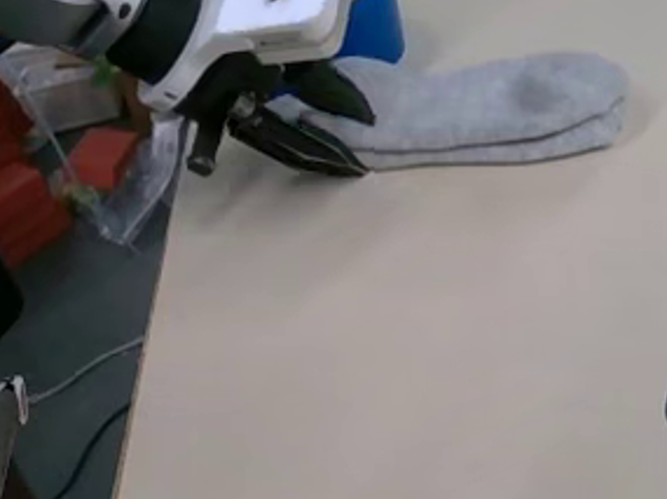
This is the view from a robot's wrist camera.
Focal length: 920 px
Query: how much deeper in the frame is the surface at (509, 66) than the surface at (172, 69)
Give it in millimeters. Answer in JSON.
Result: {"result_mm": 87}
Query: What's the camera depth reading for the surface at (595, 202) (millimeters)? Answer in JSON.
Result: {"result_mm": 406}
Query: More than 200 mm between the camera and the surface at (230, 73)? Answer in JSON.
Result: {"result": true}
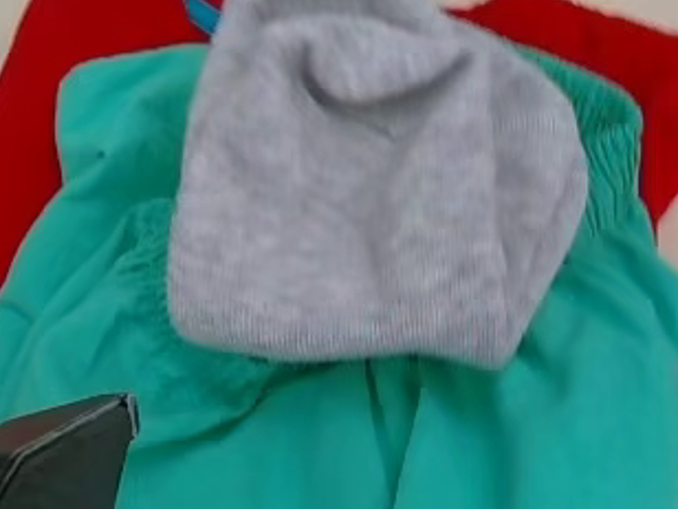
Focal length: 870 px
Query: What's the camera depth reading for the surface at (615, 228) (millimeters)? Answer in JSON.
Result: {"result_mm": 249}
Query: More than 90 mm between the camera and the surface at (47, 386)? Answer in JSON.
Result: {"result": true}
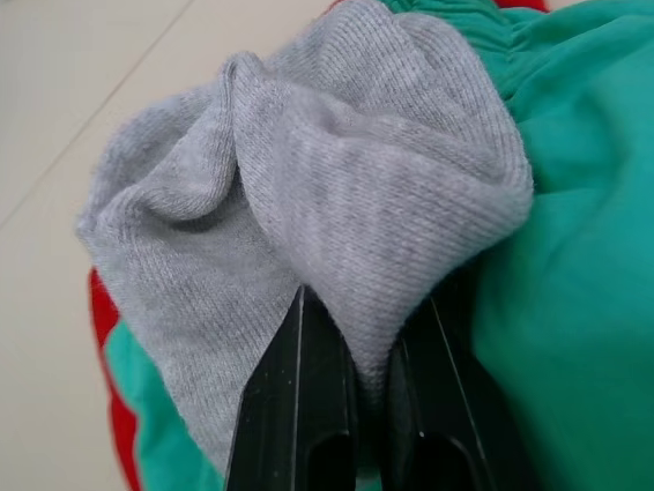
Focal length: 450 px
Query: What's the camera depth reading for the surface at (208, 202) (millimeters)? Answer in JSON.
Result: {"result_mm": 102}
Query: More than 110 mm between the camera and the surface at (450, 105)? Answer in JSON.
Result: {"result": false}
